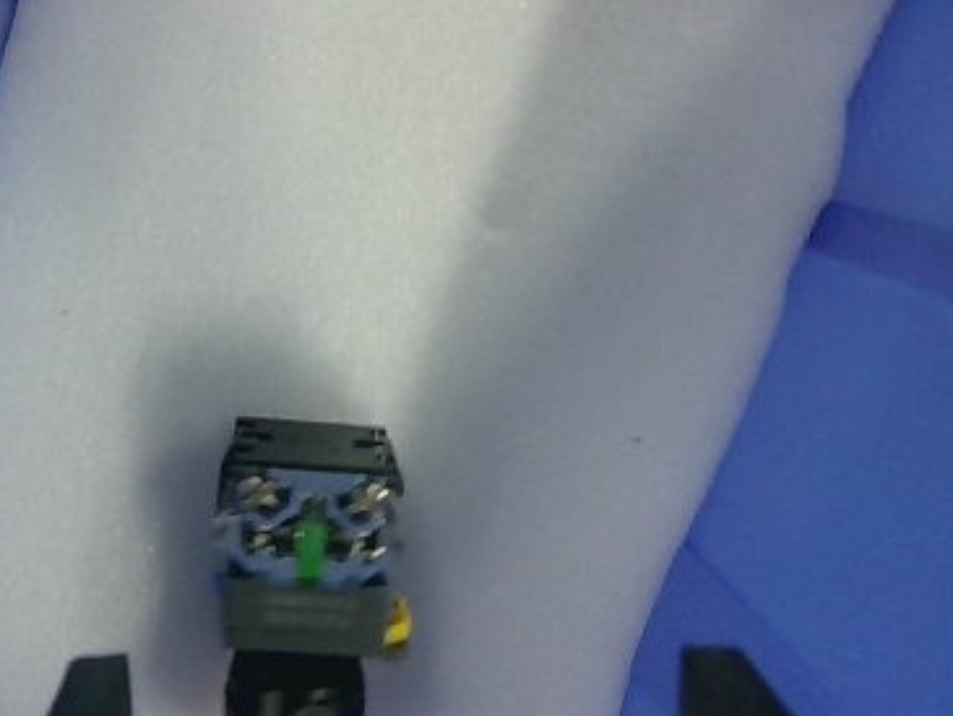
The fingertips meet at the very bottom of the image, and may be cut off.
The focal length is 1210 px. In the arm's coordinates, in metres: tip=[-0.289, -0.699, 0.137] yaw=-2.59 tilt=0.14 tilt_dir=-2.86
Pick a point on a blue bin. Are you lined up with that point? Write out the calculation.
Blue bin: at (912, 540)
Spot straight below the gripper: (327, 522)
Gap right in the image ≈ 0.099 m
Gap up in the image ≈ 0.001 m
Image right, in the arm's axes = (cos(yaw), sin(yaw)) = (cos(-2.59), sin(-2.59)) = (-0.852, -0.524)
Image up, in the arm's axes = (-sin(yaw), cos(yaw)) = (0.524, -0.852)
Move = gap right * image right + gap up * image up = 0.099 * (-0.852, -0.524) + 0.001 * (0.524, -0.852) = (-0.084, -0.053) m
Goal = tip + move = (-0.289, -0.699) + (-0.084, -0.053) = (-0.373, -0.752) m
Distance to move = sqrt((-0.084)^2 + (-0.053)^2) = 0.099 m
Lined up (within 0.02 m)? 0.099 >= 0.02, so no
